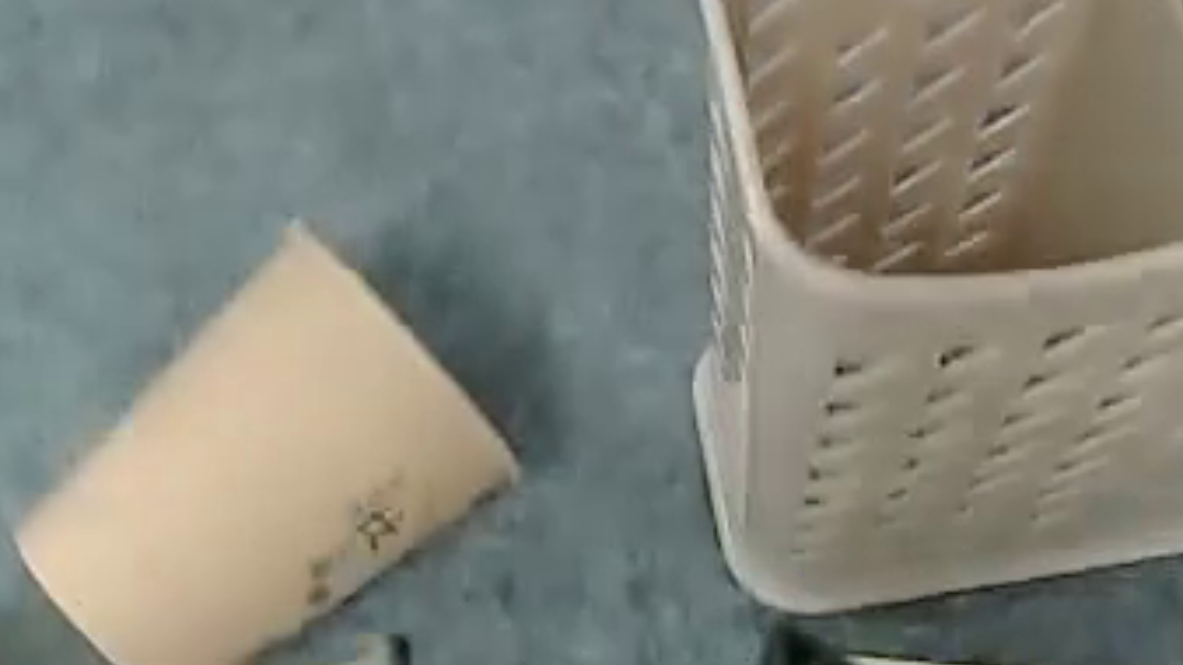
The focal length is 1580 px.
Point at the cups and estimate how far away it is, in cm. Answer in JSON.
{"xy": [271, 477], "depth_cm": 31.9}
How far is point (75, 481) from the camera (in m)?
0.335
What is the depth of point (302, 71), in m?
0.421
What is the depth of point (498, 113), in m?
0.408
